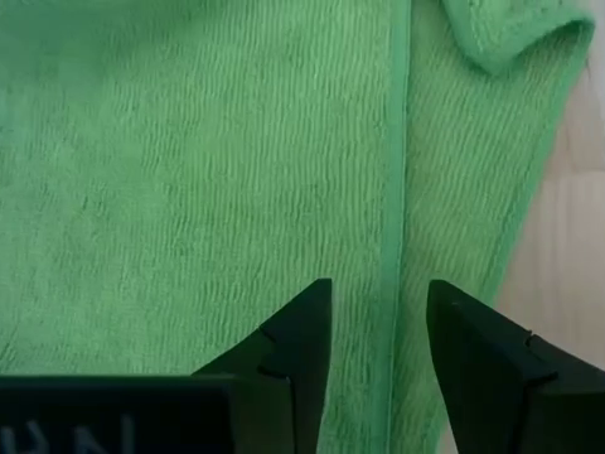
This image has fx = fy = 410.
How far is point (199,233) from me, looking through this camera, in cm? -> 14.4 centimetres
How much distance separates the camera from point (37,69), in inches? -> 6.8 inches
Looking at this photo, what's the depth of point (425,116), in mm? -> 126 millimetres
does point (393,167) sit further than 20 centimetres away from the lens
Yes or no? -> No
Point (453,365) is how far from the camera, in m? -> 0.082 metres
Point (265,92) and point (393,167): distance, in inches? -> 2.1 inches
